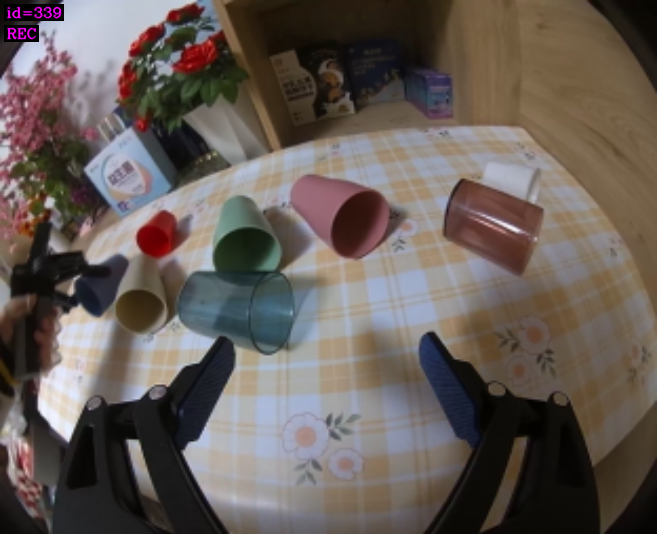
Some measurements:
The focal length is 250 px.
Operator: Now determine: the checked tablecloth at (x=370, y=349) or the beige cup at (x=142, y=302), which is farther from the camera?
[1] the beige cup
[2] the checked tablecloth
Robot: [1]
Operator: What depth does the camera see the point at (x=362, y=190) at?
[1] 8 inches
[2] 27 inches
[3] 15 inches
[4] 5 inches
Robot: [1]
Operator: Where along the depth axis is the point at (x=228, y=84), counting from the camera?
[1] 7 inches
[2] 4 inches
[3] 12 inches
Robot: [3]
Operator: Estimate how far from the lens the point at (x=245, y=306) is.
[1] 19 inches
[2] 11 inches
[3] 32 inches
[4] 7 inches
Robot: [4]
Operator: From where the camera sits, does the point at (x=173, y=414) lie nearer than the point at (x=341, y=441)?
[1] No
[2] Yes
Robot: [2]
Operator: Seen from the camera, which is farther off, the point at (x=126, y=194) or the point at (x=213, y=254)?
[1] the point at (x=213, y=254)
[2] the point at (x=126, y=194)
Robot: [2]
